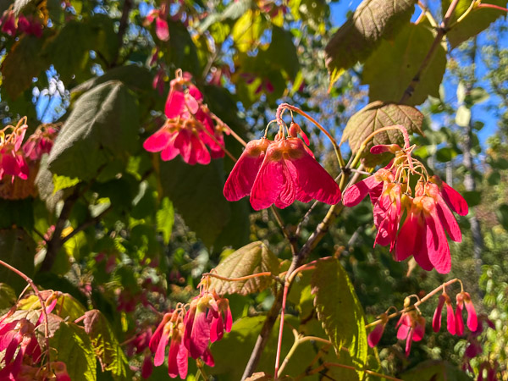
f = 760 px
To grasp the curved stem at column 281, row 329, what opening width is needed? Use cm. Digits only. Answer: 0.2
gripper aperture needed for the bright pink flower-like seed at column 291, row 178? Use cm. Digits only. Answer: 2.8
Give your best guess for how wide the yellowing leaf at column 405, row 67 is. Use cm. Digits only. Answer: 4.5
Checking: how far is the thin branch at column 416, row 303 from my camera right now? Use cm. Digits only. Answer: 33.4
